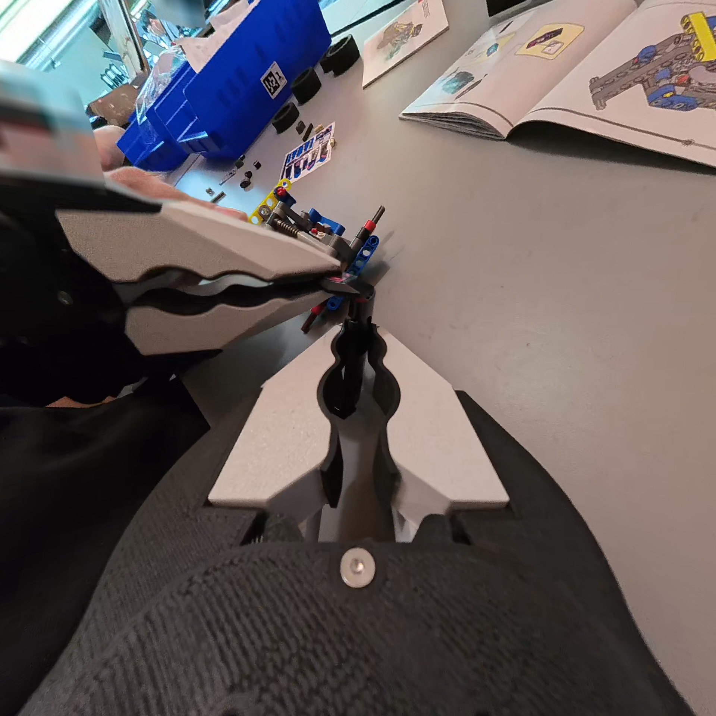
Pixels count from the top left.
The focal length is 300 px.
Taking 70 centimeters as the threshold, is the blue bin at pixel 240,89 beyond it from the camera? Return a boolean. False
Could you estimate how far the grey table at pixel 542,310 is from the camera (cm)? Maybe 14.0 centimeters.
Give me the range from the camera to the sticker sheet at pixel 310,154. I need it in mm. It's about 358 millimeters away.
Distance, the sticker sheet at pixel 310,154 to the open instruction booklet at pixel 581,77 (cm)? approx 27.7 centimeters
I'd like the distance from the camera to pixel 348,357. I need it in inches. The camera is 5.2 inches from pixel 348,357.
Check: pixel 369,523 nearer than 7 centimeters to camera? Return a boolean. False
